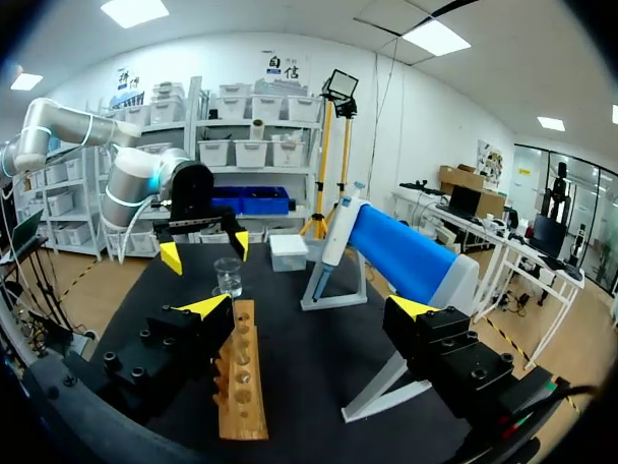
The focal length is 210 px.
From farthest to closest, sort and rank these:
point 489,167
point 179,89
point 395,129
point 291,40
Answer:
point 489,167 → point 395,129 → point 291,40 → point 179,89

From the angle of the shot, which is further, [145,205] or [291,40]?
[291,40]

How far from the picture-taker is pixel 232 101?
5.133ft

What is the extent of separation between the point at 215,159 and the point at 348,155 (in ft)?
4.942

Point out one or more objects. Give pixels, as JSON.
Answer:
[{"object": "beaker", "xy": [228, 276]}]

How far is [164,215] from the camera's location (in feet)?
5.671

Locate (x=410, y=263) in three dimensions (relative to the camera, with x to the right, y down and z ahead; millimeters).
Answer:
(111, 35, 216)

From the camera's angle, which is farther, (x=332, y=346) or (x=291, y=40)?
(x=291, y=40)

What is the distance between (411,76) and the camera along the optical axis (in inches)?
86.93

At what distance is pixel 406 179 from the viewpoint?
274.3 centimetres

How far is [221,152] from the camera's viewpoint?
5.443 ft

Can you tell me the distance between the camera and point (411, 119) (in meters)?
2.446

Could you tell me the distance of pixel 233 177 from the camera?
2.255 meters

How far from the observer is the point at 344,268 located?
661 millimetres

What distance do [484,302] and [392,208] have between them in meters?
1.849

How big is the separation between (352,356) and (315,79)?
2.589 meters

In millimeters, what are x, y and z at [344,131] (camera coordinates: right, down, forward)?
(408, -1161, 2281)

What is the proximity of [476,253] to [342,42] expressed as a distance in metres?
3.570
